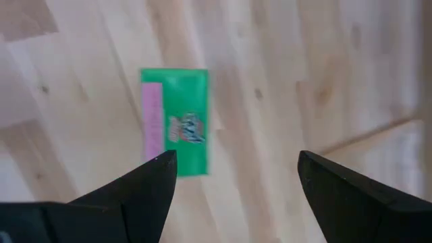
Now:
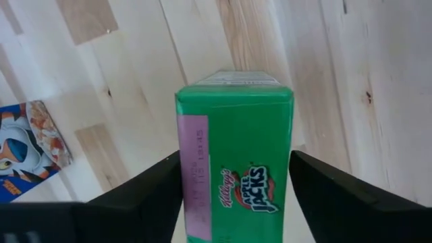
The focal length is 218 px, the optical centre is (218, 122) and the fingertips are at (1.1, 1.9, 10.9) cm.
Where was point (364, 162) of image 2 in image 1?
[260, 141]
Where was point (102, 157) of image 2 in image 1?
[32, 155]
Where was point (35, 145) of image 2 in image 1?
out of view
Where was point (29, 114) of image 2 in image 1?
out of view
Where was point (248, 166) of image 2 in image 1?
[185, 113]
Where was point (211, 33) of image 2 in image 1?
[146, 39]
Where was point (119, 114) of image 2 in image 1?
[55, 110]
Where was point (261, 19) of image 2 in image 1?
[184, 35]
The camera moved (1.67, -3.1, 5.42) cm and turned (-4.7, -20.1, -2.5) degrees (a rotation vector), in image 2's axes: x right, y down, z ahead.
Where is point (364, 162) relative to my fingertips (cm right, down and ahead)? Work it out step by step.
Match in image 1: (260, 141)
Lens distortion: small
With the camera's turn undone = (260, 141) rotated by (4.7, 20.1, 2.5) degrees = (348, 128)
Shift in y = 128 - 162 = -34 px
Pixels from centre = 128 - 122 = 6 px
Depth = (focal length * move down - pixels from centre * move ahead) / shift = (218 * (-3.1) - 6 * 5.42) / (-34) = (-675.8 - 32.52) / (-34) = -708.32 / (-34) = 20.8 cm
Right of the camera: about 14.1 cm
Down from the camera: about 3.9 cm
Offset = (right, down, depth) - fingertips = (14.1, 3.9, 20.8) - (1.1, 1.9, 10.9) = (13.0, 2.0, 9.9) cm
Would closing now pinch that exact spot? no
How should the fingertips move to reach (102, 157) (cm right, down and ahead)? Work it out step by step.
Match in image 1: (32, 155)
Lens distortion: small
With the camera's turn undone = (32, 155) rotated by (4.7, 20.1, 2.5) degrees = (137, 127)
Shift in x = 137 - 102 = 35 px
Pixels from centre = 137 - 218 = -81 px
Depth = (focal length * move right - pixels from centre * move ahead) / shift = (218 * 1.67 - (-81) * 5.42) / 35 = (364.06 - (-439.02)) / 35 = 803.08 / 35 = 22.9 cm
Right of the camera: about -12.3 cm
Down from the camera: about 3.8 cm
Offset = (right, down, depth) - fingertips = (-12.3, 3.8, 22.9) - (1.1, 1.9, 10.9) = (-13.4, 1.9, 12.0) cm
Would closing now pinch that exact spot? no
